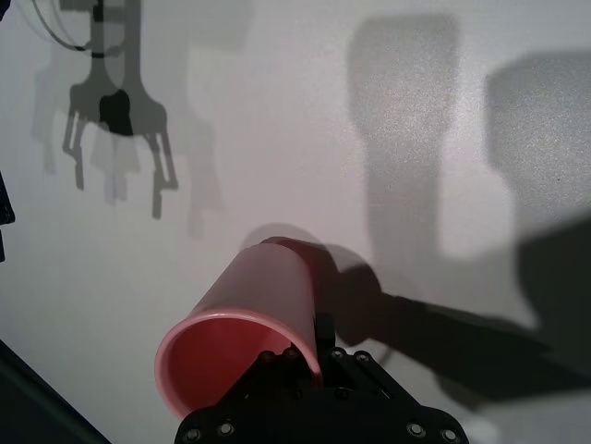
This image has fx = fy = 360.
Where along the depth axis is the spot at pixel 278,312, counting from the camera in centimetres? Answer in a sentence.

The depth of the spot at pixel 278,312 is 14.0 cm.

What depth does the camera see the spot at pixel 412,334 at in centimetres? Answer in a sentence.

By my estimate, the spot at pixel 412,334 is 20.1 cm from the camera.

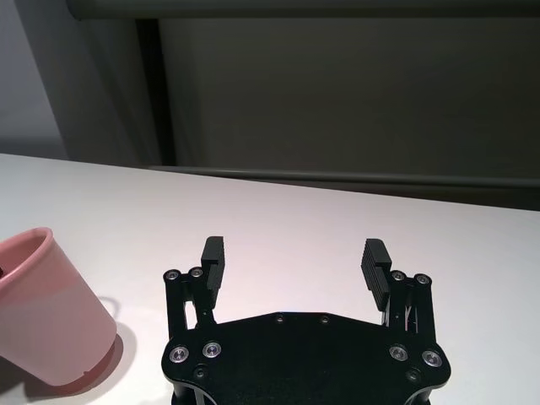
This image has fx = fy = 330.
Where along the depth axis is the spot at pixel 170,102, counting from the camera in centimetres? Answer in a sentence.

The depth of the spot at pixel 170,102 is 92.9 cm.

What depth does the camera see the salmon-pink cup at pixel 41,315 at in centimetres? Answer in a sentence.

By my estimate, the salmon-pink cup at pixel 41,315 is 19.4 cm from the camera.

